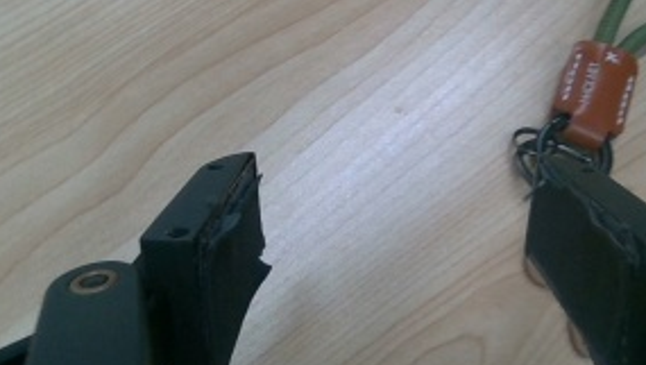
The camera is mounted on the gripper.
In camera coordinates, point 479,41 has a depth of 7 in.
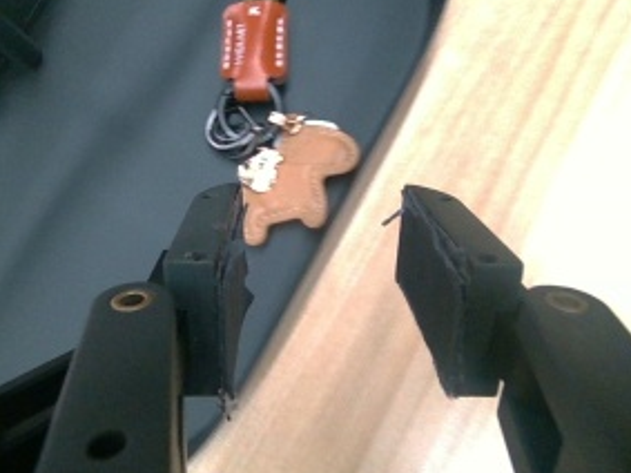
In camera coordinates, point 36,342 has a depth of 7 in.
